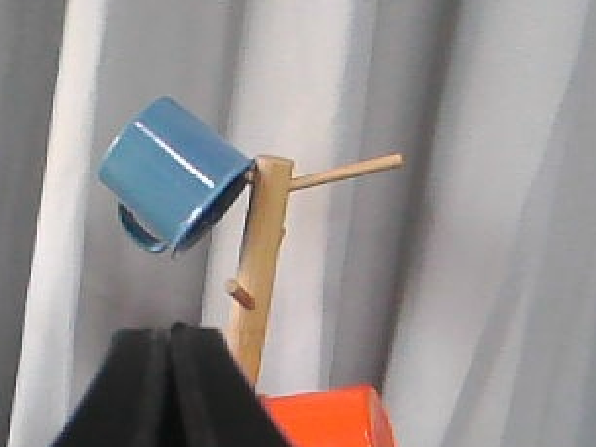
<question>What distance separates the point at (298, 198) from the camera (centimetres)? Number only.</question>
<answer>64.7</answer>
<question>What's the depth of the point at (559, 393) in this frame (centimetres)? Number only.</question>
<answer>66.1</answer>
<question>Is the point at (151, 410) farther from the camera than the point at (214, 22)? Return a boolean.</question>
<answer>False</answer>
<question>Going by depth from the camera, is the point at (116, 430) the nearer one relative to the point at (536, 206)? Return a boolean.</question>
<answer>True</answer>
<question>Work out how far the point at (216, 310) is from the camera's viewpoint. Measure in centimetres. Number only.</question>
<answer>69.3</answer>
